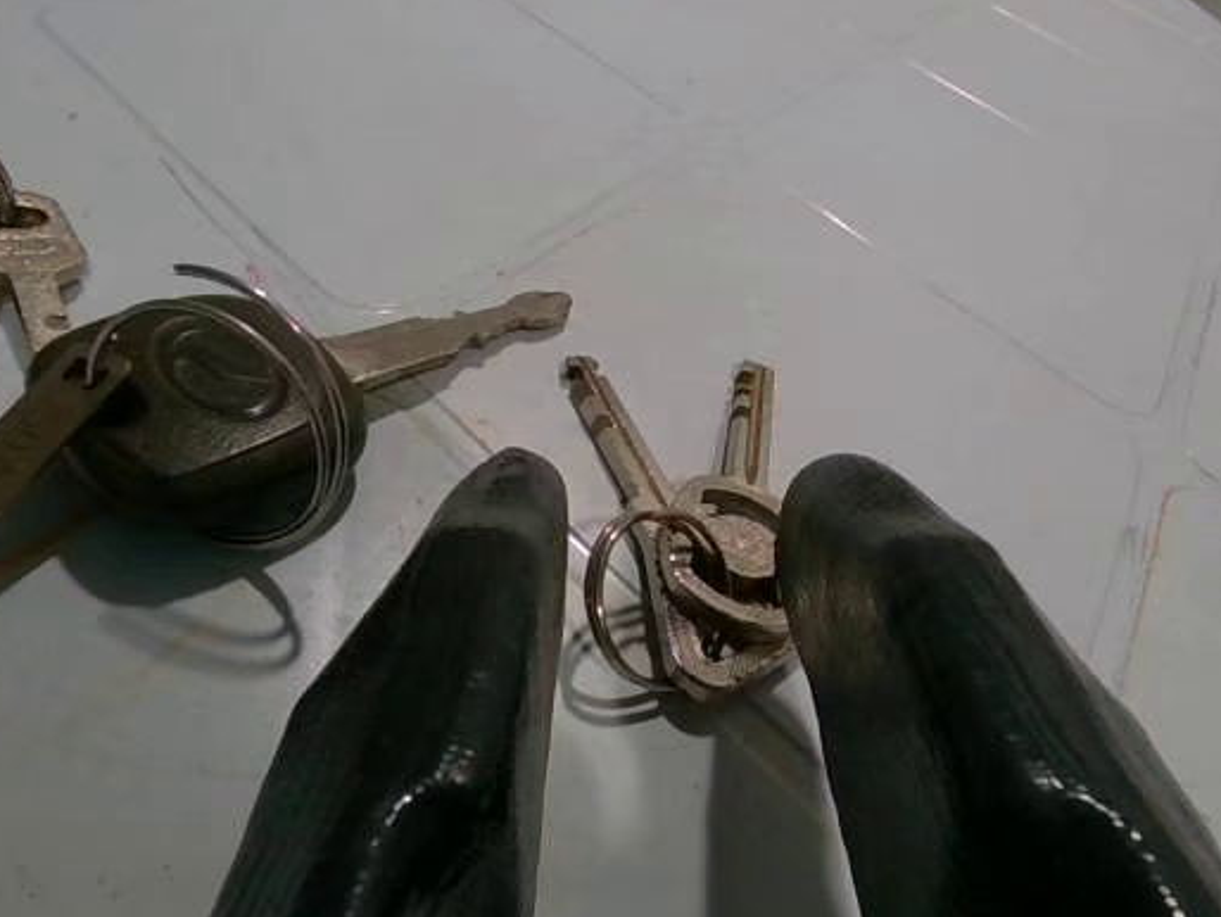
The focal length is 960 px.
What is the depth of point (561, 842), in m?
0.097
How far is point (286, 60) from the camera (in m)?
0.183
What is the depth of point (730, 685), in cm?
10.9
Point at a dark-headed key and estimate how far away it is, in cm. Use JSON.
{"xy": [188, 428], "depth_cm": 10.2}
